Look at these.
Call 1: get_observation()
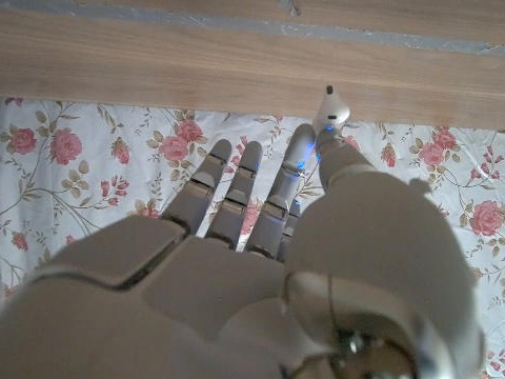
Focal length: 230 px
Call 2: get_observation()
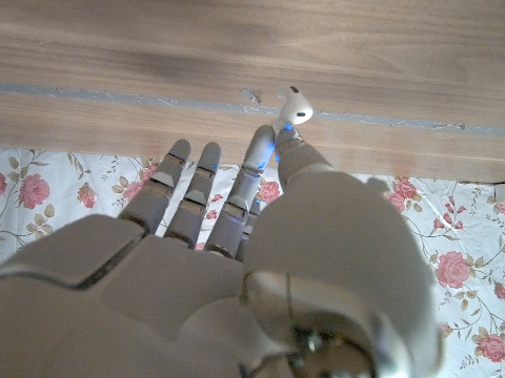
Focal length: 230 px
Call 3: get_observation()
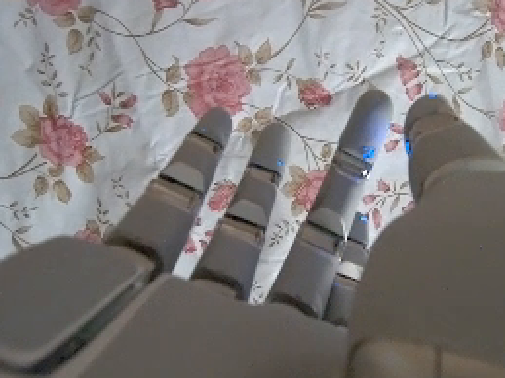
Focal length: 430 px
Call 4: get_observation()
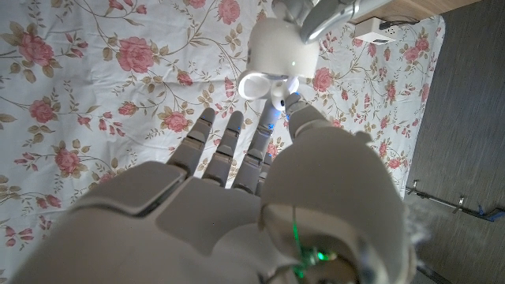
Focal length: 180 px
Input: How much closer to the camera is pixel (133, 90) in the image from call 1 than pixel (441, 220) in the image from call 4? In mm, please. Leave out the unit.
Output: 973
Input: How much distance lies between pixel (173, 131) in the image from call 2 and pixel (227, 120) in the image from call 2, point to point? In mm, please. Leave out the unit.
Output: 94
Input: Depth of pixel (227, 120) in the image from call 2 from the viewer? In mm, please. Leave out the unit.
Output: 287
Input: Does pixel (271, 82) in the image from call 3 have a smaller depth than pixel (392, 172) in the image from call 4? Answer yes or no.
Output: Yes.
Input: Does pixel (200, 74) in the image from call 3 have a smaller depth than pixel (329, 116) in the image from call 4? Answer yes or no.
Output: Yes.
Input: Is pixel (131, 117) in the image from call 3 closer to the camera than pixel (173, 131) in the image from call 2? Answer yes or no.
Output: No.
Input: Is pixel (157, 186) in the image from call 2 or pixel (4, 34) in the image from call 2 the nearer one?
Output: pixel (157, 186) in the image from call 2
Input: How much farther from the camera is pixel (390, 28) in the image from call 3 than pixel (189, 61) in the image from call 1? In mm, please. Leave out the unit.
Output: 221
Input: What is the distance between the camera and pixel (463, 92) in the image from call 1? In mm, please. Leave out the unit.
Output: 341
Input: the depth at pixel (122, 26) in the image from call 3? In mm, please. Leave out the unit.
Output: 539
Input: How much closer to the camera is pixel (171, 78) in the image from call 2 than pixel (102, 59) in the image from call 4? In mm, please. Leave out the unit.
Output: 225
